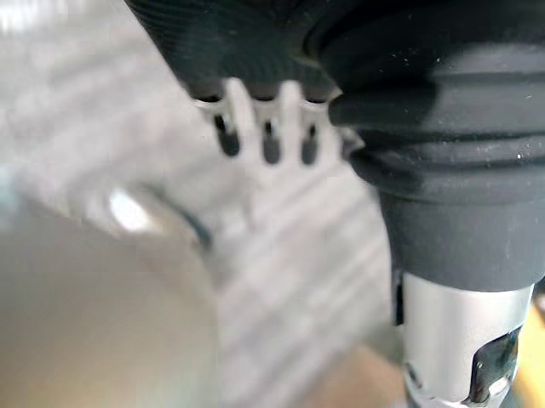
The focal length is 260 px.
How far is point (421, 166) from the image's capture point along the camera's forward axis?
0.205 ft

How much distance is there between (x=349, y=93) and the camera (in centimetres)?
6.9

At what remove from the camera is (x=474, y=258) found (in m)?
0.07

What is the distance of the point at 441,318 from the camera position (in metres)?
0.08

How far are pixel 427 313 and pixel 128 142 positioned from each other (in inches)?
23.35

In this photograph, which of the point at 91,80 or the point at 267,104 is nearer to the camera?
the point at 267,104

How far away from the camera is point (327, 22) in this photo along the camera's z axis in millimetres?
60

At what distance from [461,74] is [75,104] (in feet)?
2.14

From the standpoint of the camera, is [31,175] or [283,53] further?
[31,175]

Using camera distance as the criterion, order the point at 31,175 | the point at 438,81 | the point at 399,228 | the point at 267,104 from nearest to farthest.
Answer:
1. the point at 438,81
2. the point at 399,228
3. the point at 267,104
4. the point at 31,175

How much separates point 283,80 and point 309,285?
1.864ft

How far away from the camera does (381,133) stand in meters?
0.07

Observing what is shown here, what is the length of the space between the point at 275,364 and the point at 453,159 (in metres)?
0.63

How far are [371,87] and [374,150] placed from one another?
17 mm

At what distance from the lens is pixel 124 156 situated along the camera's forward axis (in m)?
0.52

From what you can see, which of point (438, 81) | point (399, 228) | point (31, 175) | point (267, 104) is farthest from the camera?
point (31, 175)

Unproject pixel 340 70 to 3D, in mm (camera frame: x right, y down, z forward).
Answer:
(16, -37, 67)

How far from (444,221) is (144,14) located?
10.4cm

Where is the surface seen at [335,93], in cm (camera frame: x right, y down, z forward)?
(2.5, -5.4, 11.8)

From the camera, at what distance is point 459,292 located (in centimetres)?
7.1

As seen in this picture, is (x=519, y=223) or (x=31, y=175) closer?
(x=519, y=223)

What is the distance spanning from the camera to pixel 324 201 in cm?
64.8

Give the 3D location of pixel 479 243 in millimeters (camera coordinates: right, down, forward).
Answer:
(48, 8, 63)
